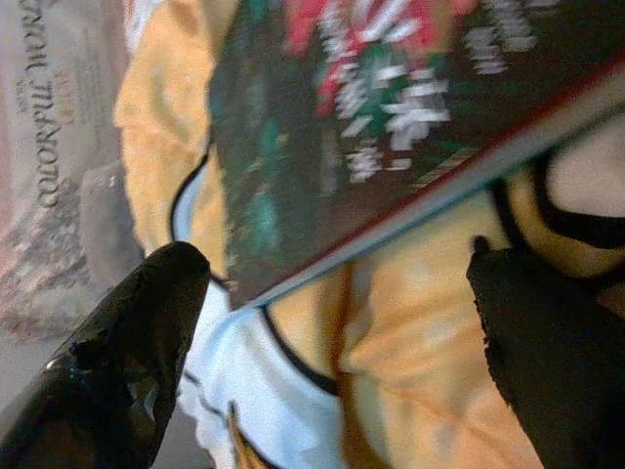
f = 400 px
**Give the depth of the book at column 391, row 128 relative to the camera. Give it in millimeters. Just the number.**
91

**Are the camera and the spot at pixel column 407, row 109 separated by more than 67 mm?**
Yes.

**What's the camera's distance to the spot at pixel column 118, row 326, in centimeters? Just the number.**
6.4

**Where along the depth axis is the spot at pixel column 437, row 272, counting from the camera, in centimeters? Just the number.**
11.2

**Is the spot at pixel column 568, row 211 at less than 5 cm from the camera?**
No.

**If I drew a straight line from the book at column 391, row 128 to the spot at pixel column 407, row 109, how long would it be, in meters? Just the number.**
0.006

